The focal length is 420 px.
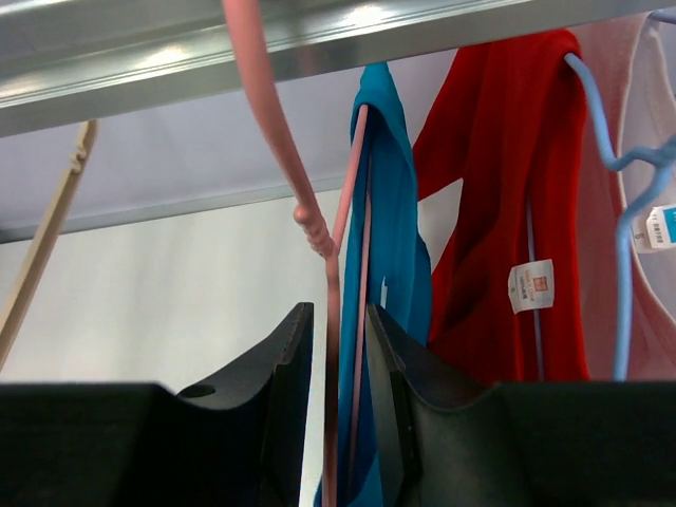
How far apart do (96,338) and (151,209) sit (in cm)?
22.2

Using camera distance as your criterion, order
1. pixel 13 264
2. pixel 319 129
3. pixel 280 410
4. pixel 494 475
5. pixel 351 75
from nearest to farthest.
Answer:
pixel 494 475, pixel 280 410, pixel 351 75, pixel 319 129, pixel 13 264

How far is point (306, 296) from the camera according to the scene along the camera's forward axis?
1.944 ft

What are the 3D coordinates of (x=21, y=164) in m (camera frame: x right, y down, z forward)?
(-0.458, -0.134, 0.584)

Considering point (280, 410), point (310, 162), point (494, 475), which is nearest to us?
point (494, 475)

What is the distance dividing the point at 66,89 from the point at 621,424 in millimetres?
123

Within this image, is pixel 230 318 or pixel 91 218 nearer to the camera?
pixel 230 318

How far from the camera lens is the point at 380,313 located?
0.425ft

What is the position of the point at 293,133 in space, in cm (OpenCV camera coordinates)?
(-6.9, -17.4, 57.8)

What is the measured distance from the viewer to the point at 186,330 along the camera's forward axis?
0.59 meters

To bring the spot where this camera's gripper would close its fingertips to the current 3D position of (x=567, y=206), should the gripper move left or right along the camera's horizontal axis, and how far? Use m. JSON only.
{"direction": "right", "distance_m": 0.110}

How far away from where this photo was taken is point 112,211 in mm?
701

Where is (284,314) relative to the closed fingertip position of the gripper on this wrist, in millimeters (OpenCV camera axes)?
(-80, 60, 436)

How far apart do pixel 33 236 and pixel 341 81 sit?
23.68 inches

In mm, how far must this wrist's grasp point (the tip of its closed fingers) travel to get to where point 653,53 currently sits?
229

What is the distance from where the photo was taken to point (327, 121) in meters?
0.56

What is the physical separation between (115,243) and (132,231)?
0.106 feet

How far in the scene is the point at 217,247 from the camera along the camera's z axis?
64.5 cm

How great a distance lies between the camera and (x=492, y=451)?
0.04 metres

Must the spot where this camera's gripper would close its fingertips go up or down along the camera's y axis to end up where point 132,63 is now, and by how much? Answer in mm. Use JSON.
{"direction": "up", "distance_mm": 65}

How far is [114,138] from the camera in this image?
55.5 cm

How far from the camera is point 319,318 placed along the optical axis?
0.58 metres

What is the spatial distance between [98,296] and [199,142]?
0.29 metres

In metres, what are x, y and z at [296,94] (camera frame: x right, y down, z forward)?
(-0.058, -0.205, 0.516)

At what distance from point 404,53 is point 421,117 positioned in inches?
19.86

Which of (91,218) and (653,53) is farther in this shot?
(91,218)
